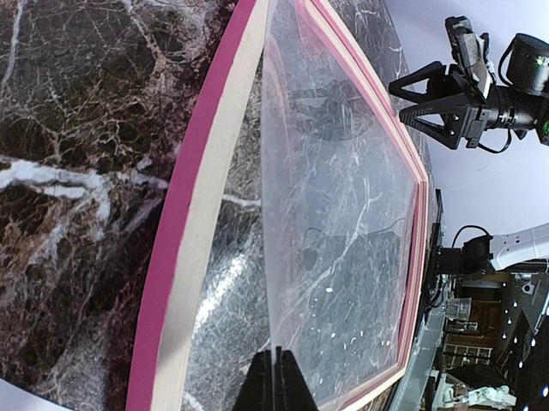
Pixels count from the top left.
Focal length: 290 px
Prompt: camera to the spot at pixel (243,101) distance pls
Response: About 131 millimeters from the camera.

Prompt: Ranking the spot at pixel (509,175) and the spot at pixel (225,254) by distance from the camera, which comes out farther?
Response: Probably the spot at pixel (509,175).

Prompt: Assess if the spot at pixel (179,52) is at a larger distance from the camera than the spot at pixel (479,268). Return a boolean.
Response: False

Prompt: How far away does the spot at pixel (125,106) sit from the point where this was shot?
Response: That's 102 millimeters.

